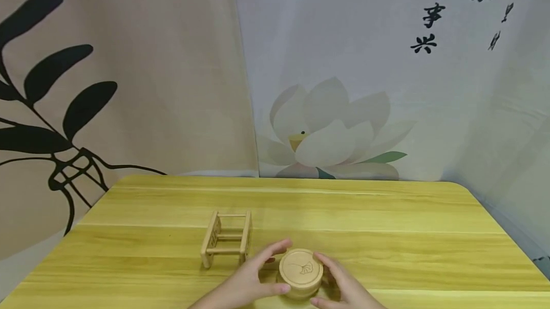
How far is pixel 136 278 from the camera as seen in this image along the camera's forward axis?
46.5cm

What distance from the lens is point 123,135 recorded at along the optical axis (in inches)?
25.21

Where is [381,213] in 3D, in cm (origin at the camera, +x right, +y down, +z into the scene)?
(26.1, 16.2, 58.5)

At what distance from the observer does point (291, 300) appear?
0.418m

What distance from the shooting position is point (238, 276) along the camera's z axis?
39.0 cm

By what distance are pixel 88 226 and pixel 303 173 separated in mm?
534

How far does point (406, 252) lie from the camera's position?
1.635ft

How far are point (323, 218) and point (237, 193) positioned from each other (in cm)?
23.2

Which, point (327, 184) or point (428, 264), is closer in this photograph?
point (428, 264)

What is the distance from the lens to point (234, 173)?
720mm

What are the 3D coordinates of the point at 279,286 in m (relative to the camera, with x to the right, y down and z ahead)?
(0.007, 0.217, 0.364)

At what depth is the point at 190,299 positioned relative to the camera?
0.424 m

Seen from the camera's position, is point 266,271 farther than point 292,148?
No

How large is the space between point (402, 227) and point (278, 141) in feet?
1.239

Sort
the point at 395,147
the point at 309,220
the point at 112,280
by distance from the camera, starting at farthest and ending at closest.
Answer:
the point at 395,147
the point at 309,220
the point at 112,280

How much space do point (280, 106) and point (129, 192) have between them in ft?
1.548

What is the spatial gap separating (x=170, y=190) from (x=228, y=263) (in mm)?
297

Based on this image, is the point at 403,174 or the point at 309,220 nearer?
the point at 309,220

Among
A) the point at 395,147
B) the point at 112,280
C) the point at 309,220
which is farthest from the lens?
the point at 395,147

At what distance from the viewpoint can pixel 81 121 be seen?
0.601 m

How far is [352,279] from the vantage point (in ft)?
1.300

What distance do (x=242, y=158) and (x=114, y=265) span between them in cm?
36.4

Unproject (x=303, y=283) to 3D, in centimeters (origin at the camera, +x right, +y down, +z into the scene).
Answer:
(4.7, 23.5, 39.9)
